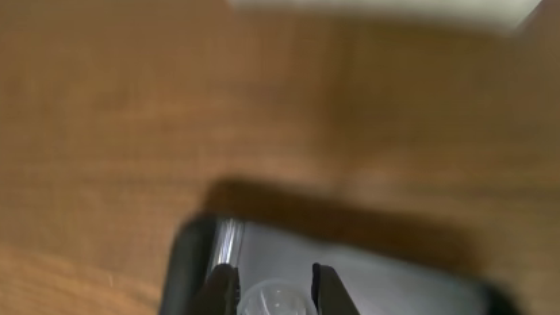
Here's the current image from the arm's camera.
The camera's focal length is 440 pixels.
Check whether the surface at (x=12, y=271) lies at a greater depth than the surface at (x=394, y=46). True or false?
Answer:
True.
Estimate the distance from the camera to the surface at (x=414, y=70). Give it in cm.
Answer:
27.2 cm.
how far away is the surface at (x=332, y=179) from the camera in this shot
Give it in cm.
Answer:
27.6 cm.
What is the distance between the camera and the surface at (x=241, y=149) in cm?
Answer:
29.0 cm.
